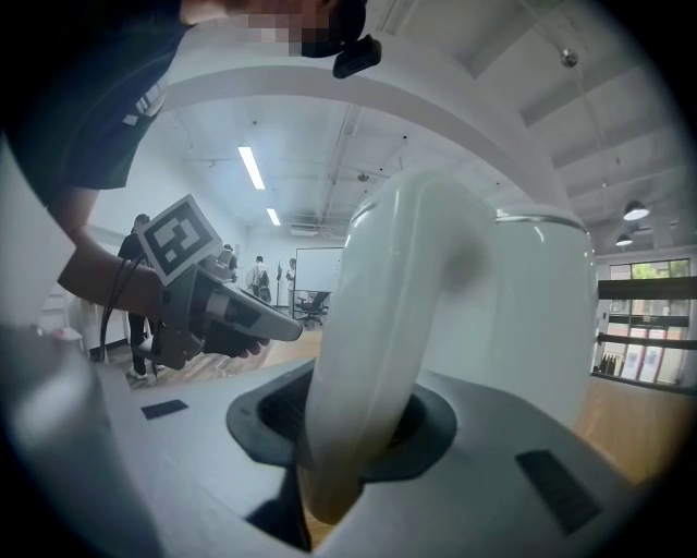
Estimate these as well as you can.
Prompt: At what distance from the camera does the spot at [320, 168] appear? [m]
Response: 3.26

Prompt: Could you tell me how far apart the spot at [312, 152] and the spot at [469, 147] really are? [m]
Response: 2.86

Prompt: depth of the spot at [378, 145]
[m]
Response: 2.65

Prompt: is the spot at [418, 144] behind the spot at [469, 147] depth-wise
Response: yes

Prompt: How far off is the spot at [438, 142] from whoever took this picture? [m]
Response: 2.38

